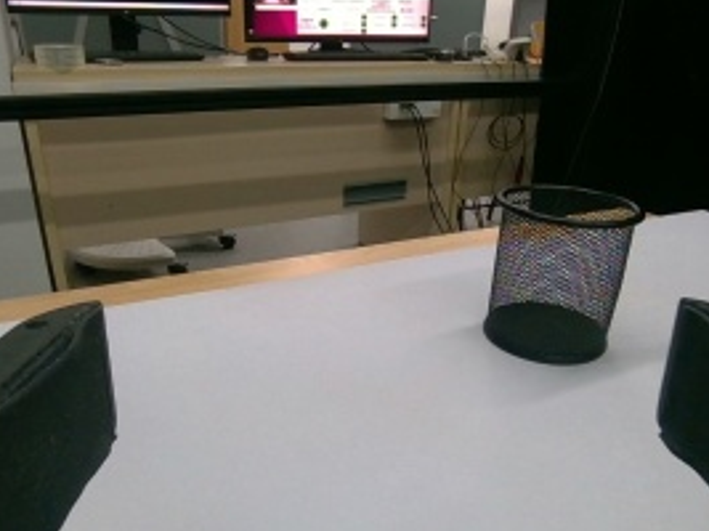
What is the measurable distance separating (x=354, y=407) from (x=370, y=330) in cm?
9.6

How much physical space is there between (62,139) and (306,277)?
1.062m

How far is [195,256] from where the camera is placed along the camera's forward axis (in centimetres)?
216.0

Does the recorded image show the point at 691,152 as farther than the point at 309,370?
Yes

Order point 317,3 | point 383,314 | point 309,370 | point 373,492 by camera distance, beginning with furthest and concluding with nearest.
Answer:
1. point 317,3
2. point 383,314
3. point 309,370
4. point 373,492

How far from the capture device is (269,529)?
0.237 metres

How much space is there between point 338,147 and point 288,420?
138.0 centimetres

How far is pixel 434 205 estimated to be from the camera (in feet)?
6.053

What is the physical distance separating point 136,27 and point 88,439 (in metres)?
1.918

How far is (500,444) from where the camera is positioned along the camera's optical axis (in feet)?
0.981

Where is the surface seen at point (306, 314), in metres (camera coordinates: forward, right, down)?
(0.433, -0.037, 0.037)

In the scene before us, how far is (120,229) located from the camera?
4.723ft

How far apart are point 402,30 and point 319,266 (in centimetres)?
154.6

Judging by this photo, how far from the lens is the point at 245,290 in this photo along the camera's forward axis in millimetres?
472

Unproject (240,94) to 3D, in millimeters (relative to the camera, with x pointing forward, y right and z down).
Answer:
(1144, -229, -340)

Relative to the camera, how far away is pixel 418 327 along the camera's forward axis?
1.371 feet

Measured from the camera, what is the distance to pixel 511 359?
382 mm

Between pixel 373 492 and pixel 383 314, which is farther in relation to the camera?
pixel 383 314

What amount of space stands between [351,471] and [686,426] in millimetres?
207

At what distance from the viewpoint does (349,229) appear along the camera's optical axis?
2512 millimetres

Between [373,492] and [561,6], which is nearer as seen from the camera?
[373,492]

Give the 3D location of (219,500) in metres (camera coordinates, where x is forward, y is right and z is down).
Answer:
(0.251, -0.061, 0.106)

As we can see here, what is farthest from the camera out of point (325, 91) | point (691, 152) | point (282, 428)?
point (691, 152)
